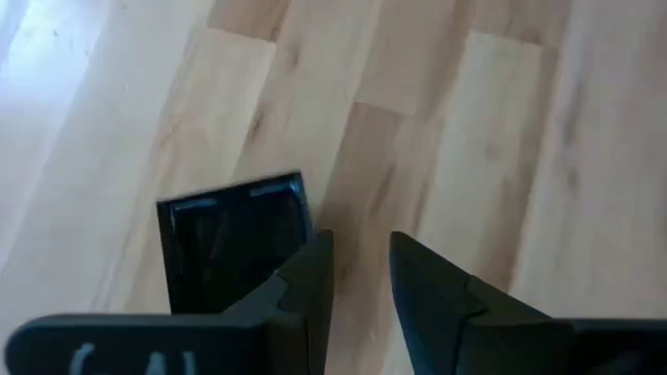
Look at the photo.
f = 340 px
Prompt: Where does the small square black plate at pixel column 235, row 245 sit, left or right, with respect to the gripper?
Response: left

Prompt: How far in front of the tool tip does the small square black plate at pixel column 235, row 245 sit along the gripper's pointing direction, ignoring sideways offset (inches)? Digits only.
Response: 1.2

